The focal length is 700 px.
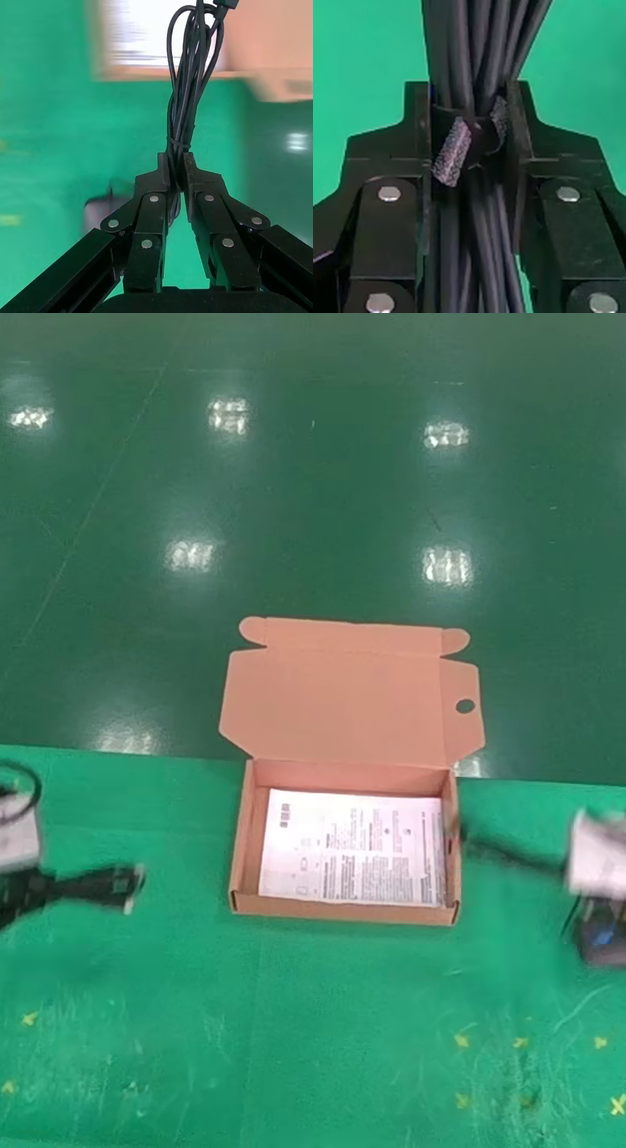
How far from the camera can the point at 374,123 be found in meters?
0.296

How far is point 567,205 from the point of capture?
120mm

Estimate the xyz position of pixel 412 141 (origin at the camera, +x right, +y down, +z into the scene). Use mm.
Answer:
(-12, -3, 141)

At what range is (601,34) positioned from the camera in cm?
27.3

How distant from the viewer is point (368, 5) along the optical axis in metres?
0.291

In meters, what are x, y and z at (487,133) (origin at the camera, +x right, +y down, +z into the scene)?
(0.004, -0.005, 0.154)

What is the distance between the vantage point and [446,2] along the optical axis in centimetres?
14.9

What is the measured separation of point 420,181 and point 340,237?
0.069 ft

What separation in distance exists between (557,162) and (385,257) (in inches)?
1.72

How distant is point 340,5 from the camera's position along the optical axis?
0.293 meters

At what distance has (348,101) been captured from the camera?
297mm

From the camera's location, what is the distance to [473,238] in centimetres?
15.6

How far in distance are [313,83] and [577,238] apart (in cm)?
21.2

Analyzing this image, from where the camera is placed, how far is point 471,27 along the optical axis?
15.0 centimetres

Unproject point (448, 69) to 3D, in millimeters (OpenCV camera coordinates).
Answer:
(-5, -19, 153)
